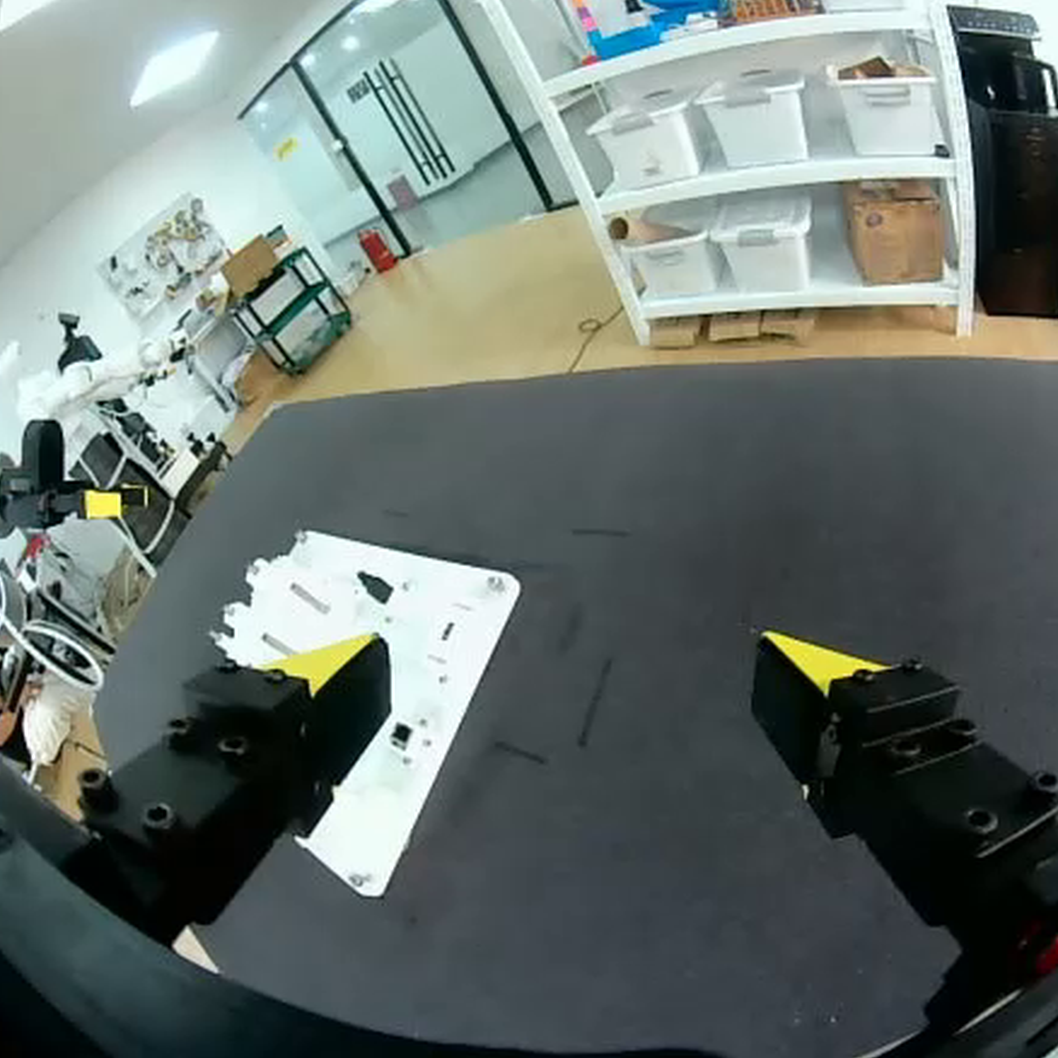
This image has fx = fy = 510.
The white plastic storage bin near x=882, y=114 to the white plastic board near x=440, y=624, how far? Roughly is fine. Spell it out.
One hundred thirty-three centimetres

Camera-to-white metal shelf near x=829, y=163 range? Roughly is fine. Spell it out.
One hundred one centimetres

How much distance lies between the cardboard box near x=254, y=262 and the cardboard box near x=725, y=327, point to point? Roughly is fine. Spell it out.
Two hundred ninety-one centimetres

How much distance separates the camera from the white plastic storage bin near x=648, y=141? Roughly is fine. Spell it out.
One hundred fifteen centimetres

